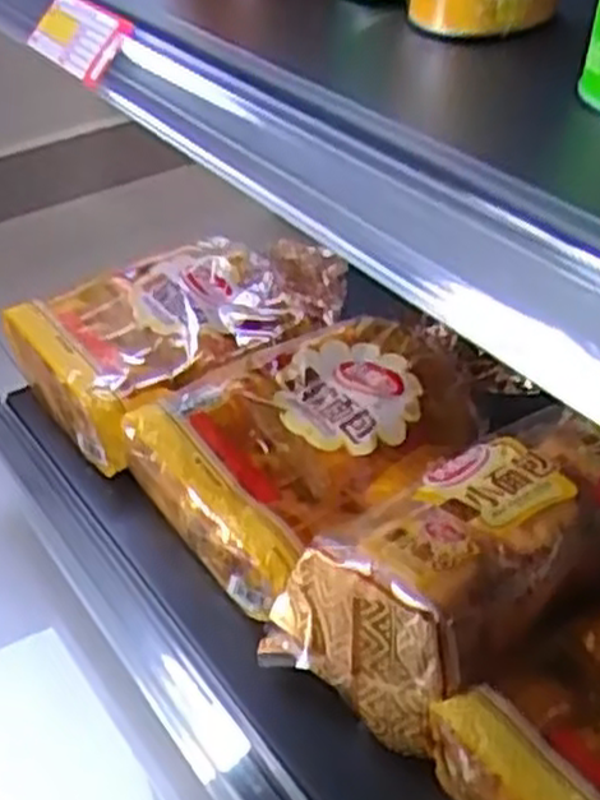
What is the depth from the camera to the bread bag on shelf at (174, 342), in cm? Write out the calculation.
Edges: (70, 440), (334, 253)
Physical size across the line of sight ≈ 27.1 cm
Size in pixels = √((334 − 70)² + (440 − 253)²) = 324 px
Focal length ≈ 940 px
Depth = focal length × physical size / size in pixels = 940 × 27.1 / 324 = 78.6 cm
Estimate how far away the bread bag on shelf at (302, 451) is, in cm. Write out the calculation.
Edges: (179, 537), (421, 330)
Physical size across the line of sight ≈ 22.0 cm
Size in pixels = √((421 − 179)² + (537 − 330)²) = 318 px
Depth = focal length × physical size / size in pixels = 940 × 22.0 / 318 = 65.0 cm
